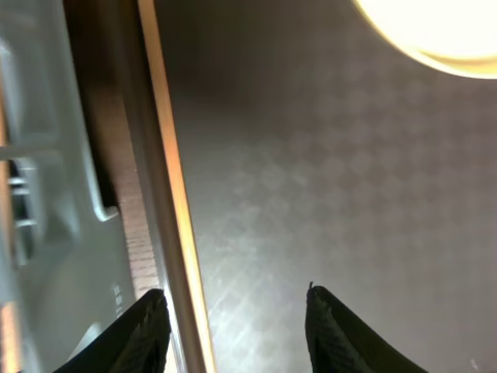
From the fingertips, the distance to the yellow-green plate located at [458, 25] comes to 199 millimeters.
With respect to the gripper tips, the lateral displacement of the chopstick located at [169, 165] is 33 millimeters left.
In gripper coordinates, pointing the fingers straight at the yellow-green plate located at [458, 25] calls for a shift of 127 millimeters right and 71 millimeters up.
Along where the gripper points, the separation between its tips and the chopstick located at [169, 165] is 96 millimeters.
